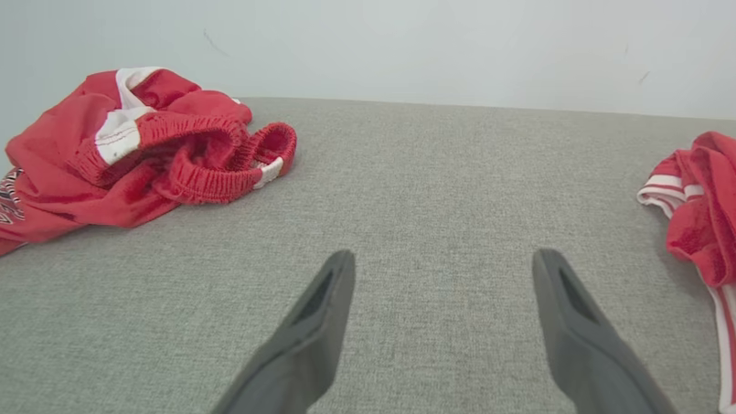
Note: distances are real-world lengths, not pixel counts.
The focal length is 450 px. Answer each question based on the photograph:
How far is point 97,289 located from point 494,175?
0.247 metres

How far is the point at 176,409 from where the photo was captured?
0.613ft

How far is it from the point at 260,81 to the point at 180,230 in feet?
1.410

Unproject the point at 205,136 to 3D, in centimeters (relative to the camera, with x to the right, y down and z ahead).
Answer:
(-10.3, -4.5, 30.7)

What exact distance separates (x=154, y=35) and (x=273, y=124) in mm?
432

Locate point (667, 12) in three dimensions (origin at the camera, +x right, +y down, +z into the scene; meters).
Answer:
(0.380, -0.252, 0.523)

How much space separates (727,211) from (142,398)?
289mm

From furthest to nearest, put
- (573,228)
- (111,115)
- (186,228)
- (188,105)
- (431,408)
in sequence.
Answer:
(188,105) > (111,115) > (186,228) > (573,228) > (431,408)

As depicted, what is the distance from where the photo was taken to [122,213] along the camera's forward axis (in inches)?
11.03

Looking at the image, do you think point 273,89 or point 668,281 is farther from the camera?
point 273,89

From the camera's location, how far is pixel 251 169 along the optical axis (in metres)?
0.299

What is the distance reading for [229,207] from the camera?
298 millimetres

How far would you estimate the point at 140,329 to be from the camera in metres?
0.222

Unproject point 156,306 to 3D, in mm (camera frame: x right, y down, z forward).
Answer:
(-105, 50, 233)

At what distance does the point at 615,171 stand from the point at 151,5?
0.618m

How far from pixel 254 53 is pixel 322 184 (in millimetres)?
406

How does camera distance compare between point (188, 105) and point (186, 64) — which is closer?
point (188, 105)

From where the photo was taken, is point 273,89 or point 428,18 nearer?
point 428,18

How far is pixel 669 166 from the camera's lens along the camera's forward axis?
25.8cm

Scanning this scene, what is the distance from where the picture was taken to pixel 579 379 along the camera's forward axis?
0.244ft

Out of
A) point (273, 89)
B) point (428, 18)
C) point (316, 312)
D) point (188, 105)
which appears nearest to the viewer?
point (316, 312)

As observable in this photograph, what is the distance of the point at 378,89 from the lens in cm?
63.9

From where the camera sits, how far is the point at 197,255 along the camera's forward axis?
10.29 inches
